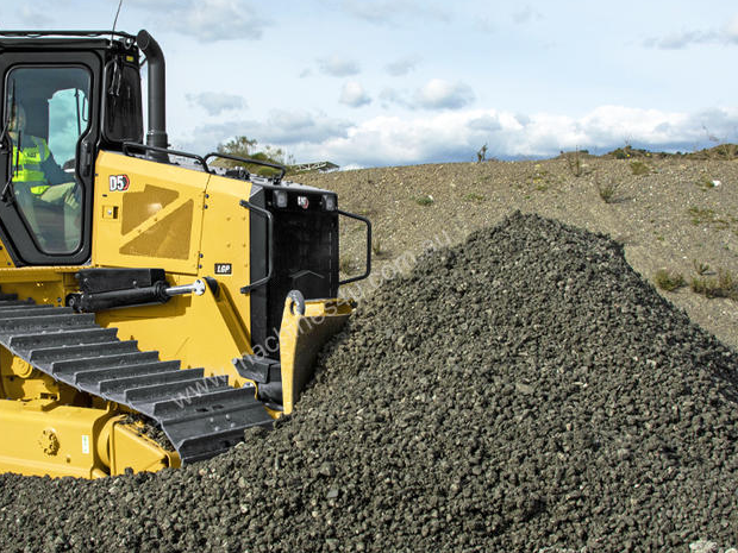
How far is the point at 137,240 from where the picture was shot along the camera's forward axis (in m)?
6.44

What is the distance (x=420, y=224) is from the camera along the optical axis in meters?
20.6

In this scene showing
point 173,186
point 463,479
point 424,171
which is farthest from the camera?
point 424,171

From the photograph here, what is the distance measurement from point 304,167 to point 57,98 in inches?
678

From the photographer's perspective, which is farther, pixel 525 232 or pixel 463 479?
pixel 525 232

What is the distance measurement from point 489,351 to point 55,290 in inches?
132

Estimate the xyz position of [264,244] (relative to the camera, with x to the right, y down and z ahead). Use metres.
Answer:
(-0.72, -0.22, 6.20)

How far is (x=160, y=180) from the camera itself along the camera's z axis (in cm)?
636

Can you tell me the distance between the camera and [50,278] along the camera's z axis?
6.65m

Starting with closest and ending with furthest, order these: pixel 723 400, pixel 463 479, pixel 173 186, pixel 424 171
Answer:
pixel 463 479 < pixel 723 400 < pixel 173 186 < pixel 424 171

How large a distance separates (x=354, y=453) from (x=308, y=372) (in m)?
1.13

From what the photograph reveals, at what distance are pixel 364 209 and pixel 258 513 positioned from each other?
1701cm

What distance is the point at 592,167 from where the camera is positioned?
23.2 meters

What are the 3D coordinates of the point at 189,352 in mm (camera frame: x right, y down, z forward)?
(-1262, 536, 6308)

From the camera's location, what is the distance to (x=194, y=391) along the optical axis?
579 centimetres

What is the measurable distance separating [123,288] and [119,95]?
148 centimetres

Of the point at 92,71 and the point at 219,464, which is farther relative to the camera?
the point at 92,71

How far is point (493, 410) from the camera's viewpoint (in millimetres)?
4946

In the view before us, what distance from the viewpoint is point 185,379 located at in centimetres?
592

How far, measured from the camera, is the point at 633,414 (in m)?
5.06

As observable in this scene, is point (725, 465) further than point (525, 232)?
No

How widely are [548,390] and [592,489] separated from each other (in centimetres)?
76

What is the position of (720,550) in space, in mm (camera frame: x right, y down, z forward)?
(1623, 1268, 4260)
